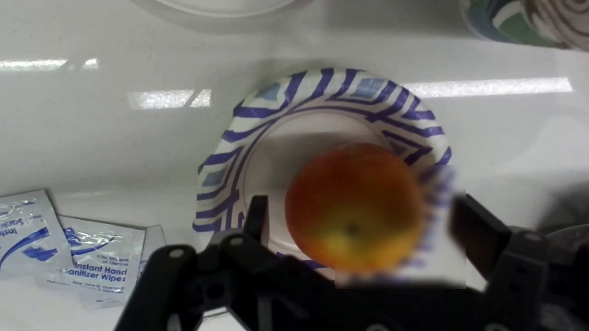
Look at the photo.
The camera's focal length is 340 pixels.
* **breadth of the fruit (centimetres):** 7
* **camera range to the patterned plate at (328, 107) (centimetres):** 19
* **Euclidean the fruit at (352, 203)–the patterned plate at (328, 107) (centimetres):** 6
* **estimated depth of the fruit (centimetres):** 16
